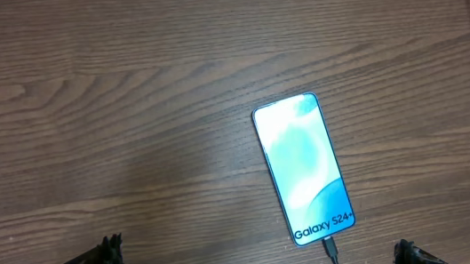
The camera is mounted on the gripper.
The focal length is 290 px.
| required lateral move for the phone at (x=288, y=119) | right |
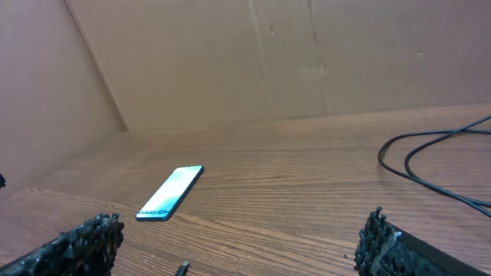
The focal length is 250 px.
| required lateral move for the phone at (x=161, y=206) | left |
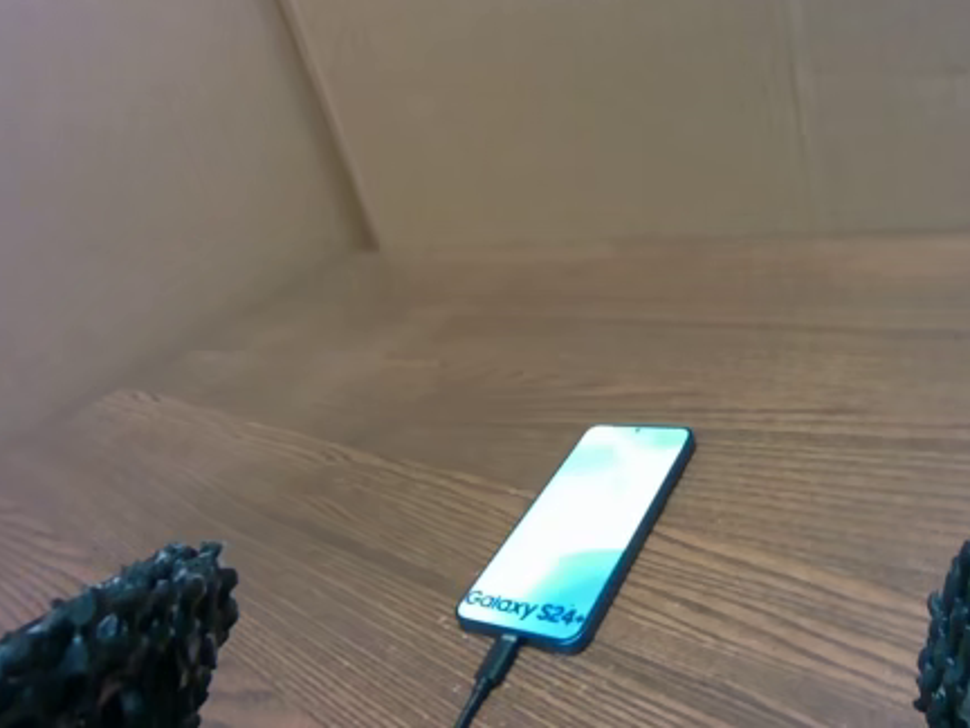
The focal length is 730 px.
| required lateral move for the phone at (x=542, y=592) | left |
